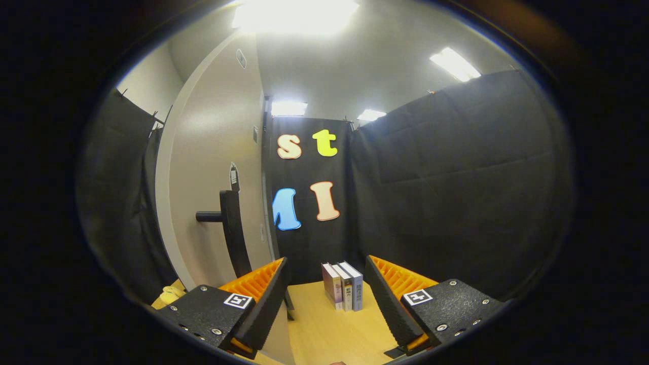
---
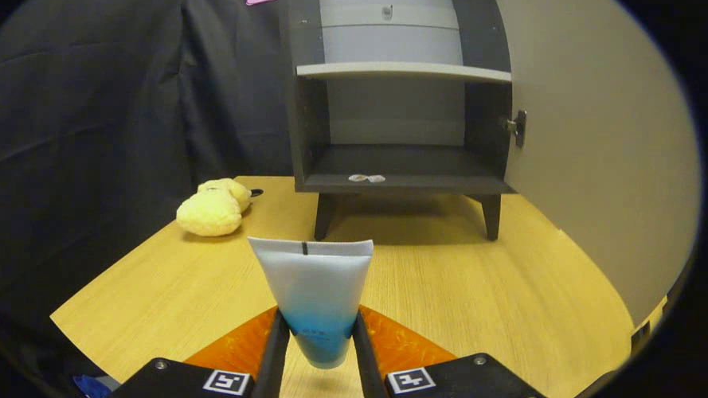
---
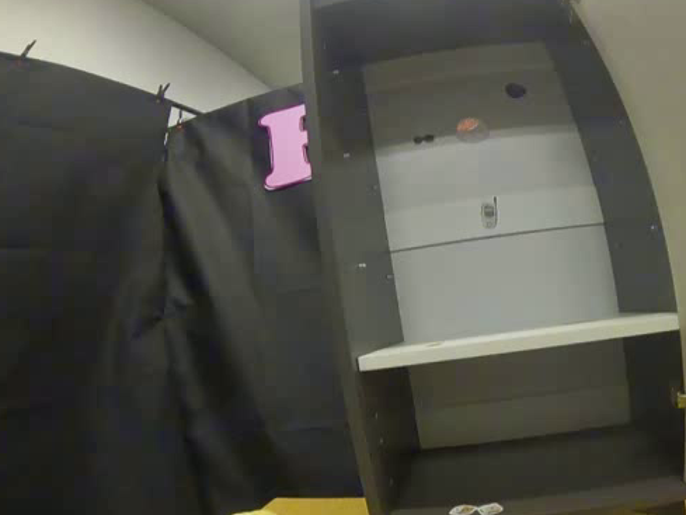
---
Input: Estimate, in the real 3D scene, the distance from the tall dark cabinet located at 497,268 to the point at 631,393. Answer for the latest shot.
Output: Around 29.9 centimetres, point to point.
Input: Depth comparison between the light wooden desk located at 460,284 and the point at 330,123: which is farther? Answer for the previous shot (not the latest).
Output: The farther one is the point at 330,123.
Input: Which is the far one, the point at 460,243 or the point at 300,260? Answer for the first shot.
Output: It would be the point at 300,260.
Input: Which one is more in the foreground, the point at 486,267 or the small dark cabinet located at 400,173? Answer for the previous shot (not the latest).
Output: It's the point at 486,267.
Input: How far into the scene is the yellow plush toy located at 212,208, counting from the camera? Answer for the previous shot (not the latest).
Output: Maybe 44.4 centimetres.
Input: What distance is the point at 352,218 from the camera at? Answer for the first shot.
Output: 120.6 centimetres, roughly.
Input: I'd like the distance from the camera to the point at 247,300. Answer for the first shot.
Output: About 6.3 centimetres.
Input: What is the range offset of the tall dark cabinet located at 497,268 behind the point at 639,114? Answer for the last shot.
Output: Close to 28.8 centimetres.
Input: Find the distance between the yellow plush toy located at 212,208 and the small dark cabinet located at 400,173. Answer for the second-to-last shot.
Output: About 35.4 centimetres.
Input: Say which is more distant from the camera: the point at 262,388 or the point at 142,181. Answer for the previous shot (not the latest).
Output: The point at 142,181 is farther.
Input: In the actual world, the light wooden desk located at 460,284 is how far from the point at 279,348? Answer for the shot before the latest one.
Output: My estimate is 30.8 centimetres.
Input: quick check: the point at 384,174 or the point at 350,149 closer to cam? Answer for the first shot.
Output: Going with the point at 384,174.
